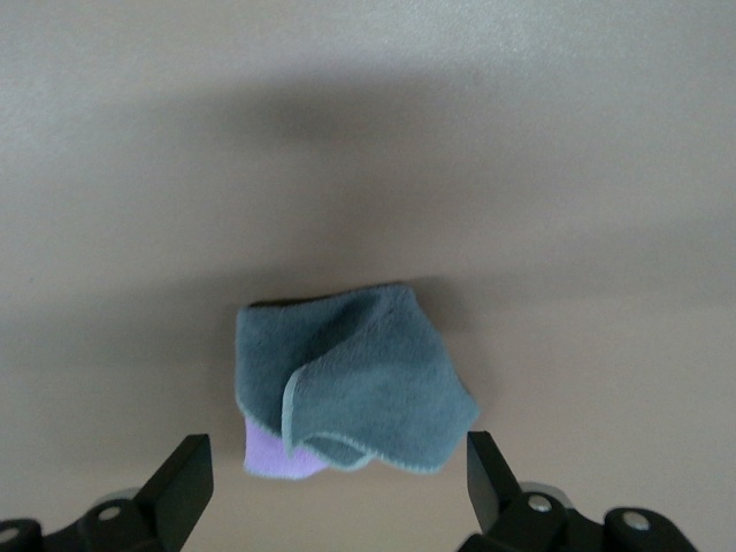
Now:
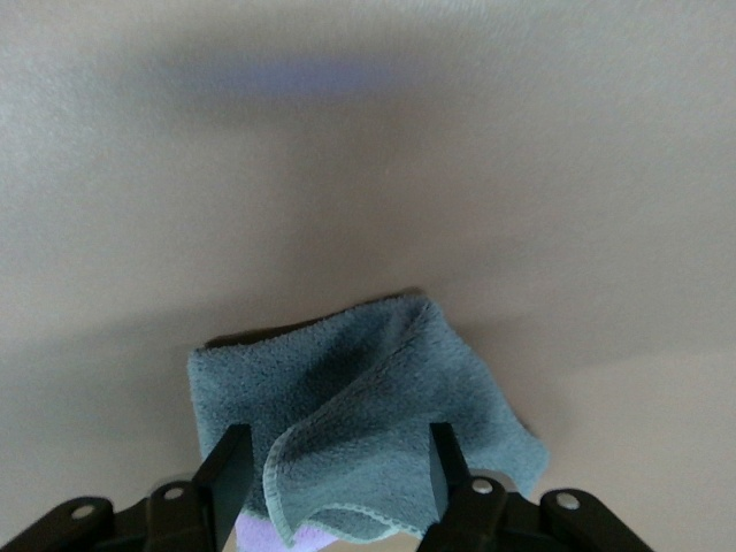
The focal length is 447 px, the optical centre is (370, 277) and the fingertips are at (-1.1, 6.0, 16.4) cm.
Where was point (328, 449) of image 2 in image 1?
[331, 379]
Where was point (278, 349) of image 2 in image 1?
[303, 311]
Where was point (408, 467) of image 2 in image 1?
[381, 403]
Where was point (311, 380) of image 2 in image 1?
[322, 334]
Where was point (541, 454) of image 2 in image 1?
[472, 406]
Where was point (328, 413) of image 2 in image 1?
[332, 356]
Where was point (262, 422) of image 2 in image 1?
[285, 361]
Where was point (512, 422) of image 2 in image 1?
[453, 378]
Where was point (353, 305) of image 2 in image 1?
[357, 288]
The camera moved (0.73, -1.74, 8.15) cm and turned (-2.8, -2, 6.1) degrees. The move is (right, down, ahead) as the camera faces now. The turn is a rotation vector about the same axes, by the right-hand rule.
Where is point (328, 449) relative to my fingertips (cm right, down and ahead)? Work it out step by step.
In image 1: (331, 379)
Lens distortion: small
With the camera's turn undone = (331, 379) rotated by (2.8, 2, -6.1) degrees = (357, 359)
Disparity in y = 359 - 449 = -90 px
Pixels from centre = 359 - 277 = 82 px
Depth = (focal length * move down - pixels from centre * move ahead) / disparity = (447 * (-1.74) - 82 * 8.15) / (-90) = (-777.78 - 668.3) / (-90) = -1446.08 / (-90) = 16.1 cm
Right of the camera = (x - centre x) * depth / focal length = (328 - 370) * 16.1 / 447 = -1.5 cm
Down from the camera = (y - centre y) * depth / focal length = (449 - 277) * 16.1 / 447 = 6.2 cm
Offset = (right, down, depth) - fingertips = (-1.5, 6.2, 16.1) - (-1.1, 6.0, 16.4) = (-0.4, 0.2, -0.3) cm
Between the fingers? yes
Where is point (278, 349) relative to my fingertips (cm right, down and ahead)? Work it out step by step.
In image 1: (303, 311)
Lens distortion: small
With the camera's turn undone = (303, 311) rotated by (2.8, 2, -6.1) degrees = (322, 295)
Disparity in y = 295 - 349 = -54 px
Pixels from centre = 295 - 277 = 18 px
Depth = (focal length * move down - pixels from centre * move ahead) / disparity = (447 * (-1.74) - 18 * 8.15) / (-54) = (-777.78 - 146.7) / (-54) = -924.48 / (-54) = 17.1 cm
Right of the camera = (x - centre x) * depth / focal length = (278 - 370) * 17.1 / 447 = -3.5 cm
Down from the camera = (y - centre y) * depth / focal length = (349 - 277) * 17.1 / 447 = 2.8 cm
Offset = (right, down, depth) - fingertips = (-3.5, 2.8, 17.1) - (-1.1, 6.0, 16.4) = (-2.4, -3.2, 0.7) cm
Between the fingers? no
